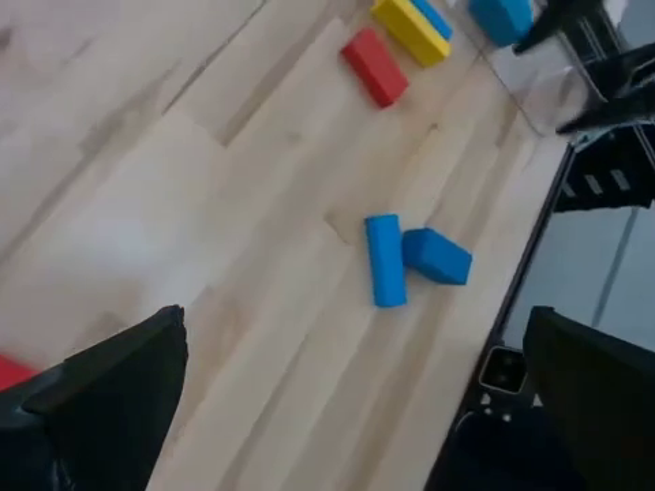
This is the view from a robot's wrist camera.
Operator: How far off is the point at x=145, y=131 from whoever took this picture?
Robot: about 10.8 inches
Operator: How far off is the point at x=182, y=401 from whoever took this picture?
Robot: about 11.0 inches
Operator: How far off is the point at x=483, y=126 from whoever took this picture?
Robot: about 18.3 inches
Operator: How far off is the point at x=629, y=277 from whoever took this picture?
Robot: about 99.3 inches
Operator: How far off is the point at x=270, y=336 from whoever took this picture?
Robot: about 12.5 inches
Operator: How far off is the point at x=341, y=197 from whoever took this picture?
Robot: about 14.1 inches
